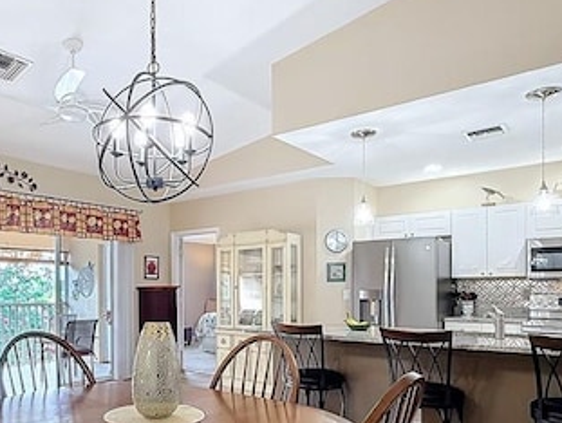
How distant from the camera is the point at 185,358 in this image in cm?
824

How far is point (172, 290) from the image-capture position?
21.6 ft

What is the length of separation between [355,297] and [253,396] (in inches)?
142

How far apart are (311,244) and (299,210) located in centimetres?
44

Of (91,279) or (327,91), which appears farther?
(91,279)

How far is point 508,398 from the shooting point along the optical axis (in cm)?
333

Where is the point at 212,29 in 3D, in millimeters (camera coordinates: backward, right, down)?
(-3842, -497, -1210)

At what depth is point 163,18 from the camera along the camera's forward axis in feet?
12.0

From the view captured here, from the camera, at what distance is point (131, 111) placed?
205 centimetres

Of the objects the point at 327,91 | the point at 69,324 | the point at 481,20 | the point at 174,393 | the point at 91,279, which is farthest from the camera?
the point at 91,279

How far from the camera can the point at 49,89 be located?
4.19 metres

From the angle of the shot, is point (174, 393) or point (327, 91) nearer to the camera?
point (174, 393)

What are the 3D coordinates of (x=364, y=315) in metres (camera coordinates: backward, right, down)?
(-5.70, 0.84, 1.12)

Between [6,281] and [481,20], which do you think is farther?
[6,281]

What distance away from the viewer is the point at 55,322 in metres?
5.56

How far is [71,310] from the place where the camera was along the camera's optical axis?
5.82 metres

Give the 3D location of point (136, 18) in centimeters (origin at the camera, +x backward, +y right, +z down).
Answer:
(-359, -96, -123)

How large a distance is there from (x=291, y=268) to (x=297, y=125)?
7.05ft

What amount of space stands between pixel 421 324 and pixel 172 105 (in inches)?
125

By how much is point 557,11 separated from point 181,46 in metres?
2.26

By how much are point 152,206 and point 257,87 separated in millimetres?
2636

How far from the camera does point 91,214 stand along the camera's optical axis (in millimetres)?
5757

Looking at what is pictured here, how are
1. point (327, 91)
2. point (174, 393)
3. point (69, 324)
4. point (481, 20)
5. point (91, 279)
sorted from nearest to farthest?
point (174, 393), point (481, 20), point (327, 91), point (69, 324), point (91, 279)
